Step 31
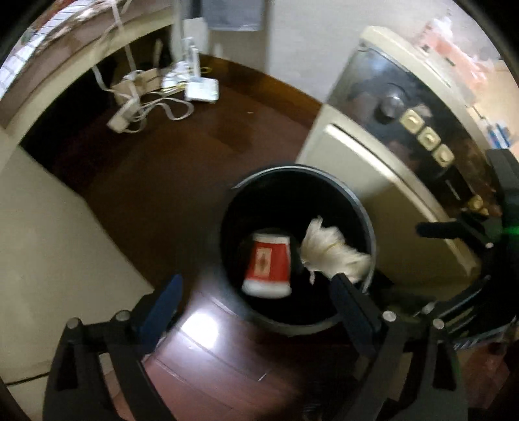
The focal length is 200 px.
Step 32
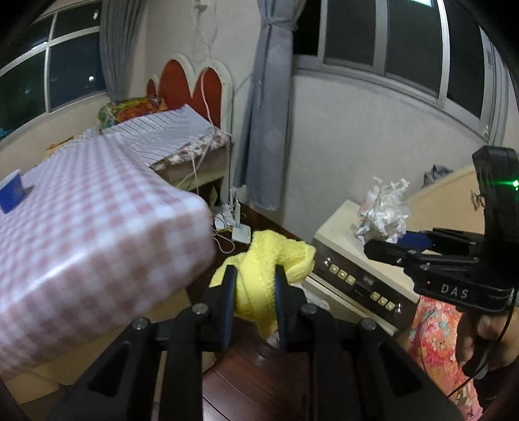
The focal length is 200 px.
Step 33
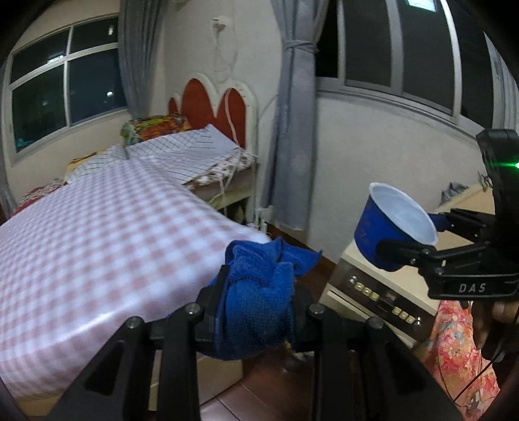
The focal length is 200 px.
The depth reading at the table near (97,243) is 19.6 centimeters.
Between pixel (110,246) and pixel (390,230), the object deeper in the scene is pixel (110,246).
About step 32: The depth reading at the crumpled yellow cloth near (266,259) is 11.3 centimeters.
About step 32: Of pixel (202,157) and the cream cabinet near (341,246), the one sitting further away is pixel (202,157).
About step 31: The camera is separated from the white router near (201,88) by 59.9 centimeters.
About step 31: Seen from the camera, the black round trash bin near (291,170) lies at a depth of 27.7 centimeters.
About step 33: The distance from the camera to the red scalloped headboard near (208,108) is 131.3 centimeters.
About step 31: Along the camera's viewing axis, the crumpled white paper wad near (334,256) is 22.4 centimeters out.
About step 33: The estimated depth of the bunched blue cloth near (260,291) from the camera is 9.4 centimeters.
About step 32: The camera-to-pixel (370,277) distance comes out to 52.3 centimeters.
